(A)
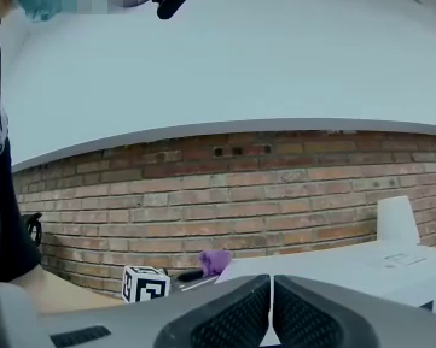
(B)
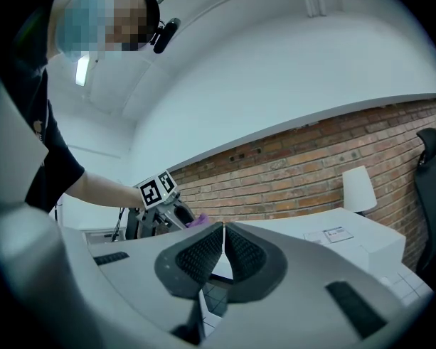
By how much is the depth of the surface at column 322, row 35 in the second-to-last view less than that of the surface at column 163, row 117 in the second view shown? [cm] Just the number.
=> 58.4
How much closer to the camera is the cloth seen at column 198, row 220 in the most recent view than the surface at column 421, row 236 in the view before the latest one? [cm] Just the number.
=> 16.0
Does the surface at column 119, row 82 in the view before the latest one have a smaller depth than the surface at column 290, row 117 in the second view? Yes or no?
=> no
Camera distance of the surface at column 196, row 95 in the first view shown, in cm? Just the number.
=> 65.5
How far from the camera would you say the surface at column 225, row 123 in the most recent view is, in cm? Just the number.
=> 63.6
